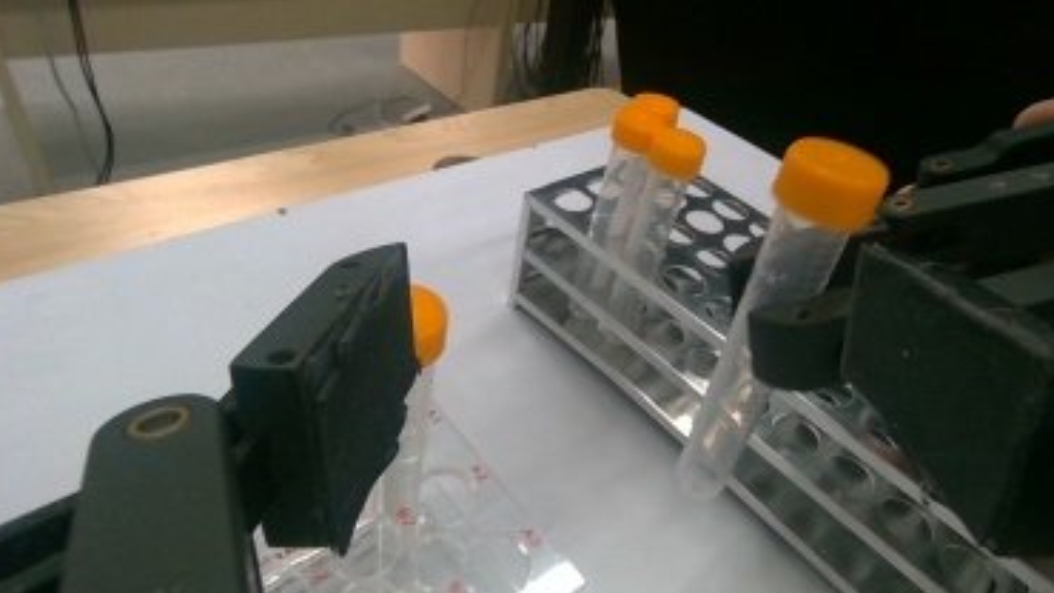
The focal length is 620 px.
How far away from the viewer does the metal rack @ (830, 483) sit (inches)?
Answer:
Approximately 9 inches
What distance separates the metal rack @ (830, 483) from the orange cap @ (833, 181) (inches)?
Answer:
Approximately 6 inches
